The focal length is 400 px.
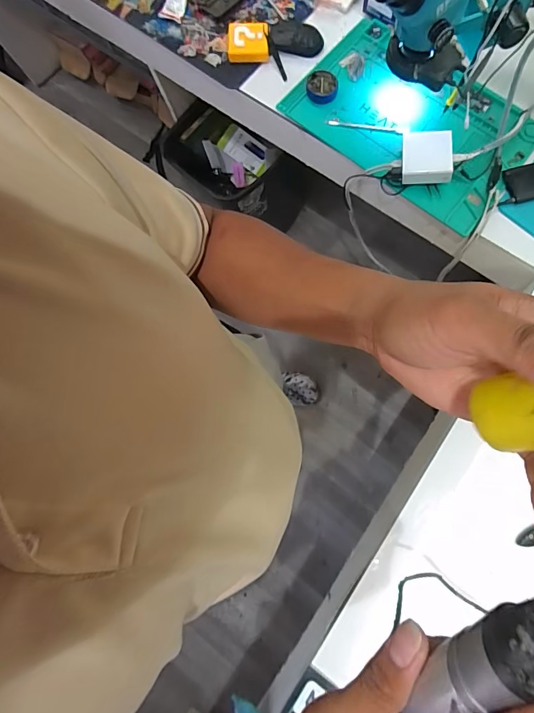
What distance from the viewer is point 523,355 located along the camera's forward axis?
0.462 feet

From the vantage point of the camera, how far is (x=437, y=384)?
22.0 centimetres

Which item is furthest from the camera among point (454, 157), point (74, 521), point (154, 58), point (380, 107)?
point (154, 58)

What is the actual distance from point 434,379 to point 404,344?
0.042 m

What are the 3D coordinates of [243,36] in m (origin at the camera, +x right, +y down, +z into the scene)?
(-0.035, -0.627, 0.722)

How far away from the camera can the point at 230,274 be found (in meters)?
0.338

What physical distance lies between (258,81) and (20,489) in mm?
819

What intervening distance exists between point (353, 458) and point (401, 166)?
38.53 inches

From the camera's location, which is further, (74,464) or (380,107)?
(380,107)

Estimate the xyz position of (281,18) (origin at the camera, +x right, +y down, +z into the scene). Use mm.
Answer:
(39, -695, 742)

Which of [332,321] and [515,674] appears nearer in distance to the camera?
[515,674]

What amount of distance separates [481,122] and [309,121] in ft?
1.079

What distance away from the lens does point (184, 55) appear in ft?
2.478

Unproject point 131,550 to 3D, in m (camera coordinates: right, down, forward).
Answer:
(-0.060, 0.090, 0.218)

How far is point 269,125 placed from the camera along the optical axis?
77.7 centimetres

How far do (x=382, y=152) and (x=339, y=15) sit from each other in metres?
0.322

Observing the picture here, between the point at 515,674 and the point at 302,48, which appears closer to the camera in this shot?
the point at 515,674

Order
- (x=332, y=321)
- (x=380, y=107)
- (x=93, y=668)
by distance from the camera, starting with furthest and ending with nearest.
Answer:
(x=380, y=107) > (x=332, y=321) > (x=93, y=668)

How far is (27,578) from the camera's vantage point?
18.1 cm

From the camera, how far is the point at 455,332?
167 mm

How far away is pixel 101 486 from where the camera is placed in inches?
7.99

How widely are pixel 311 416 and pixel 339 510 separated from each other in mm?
316

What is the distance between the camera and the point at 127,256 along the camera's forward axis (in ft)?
0.761
